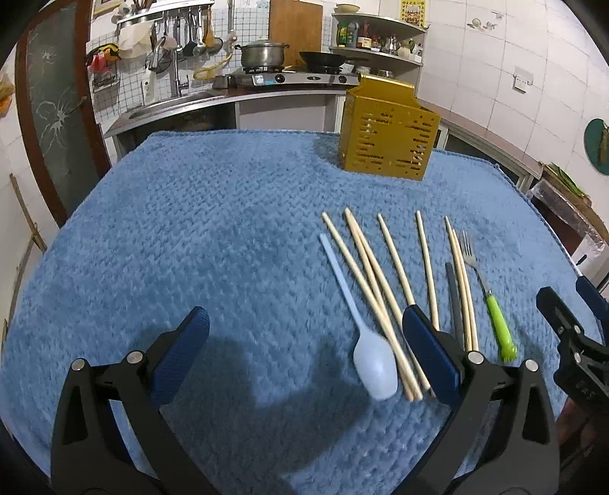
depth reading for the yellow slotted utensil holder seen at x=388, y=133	0.32 meters
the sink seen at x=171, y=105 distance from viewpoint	0.85 meters
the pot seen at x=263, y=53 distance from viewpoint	0.92 meters
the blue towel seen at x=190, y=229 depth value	0.25 meters
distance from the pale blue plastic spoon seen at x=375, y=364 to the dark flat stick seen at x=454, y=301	0.12 meters
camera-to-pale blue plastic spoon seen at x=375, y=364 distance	0.15 meters
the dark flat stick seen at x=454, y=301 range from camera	0.20 meters
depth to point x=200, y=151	0.41 meters
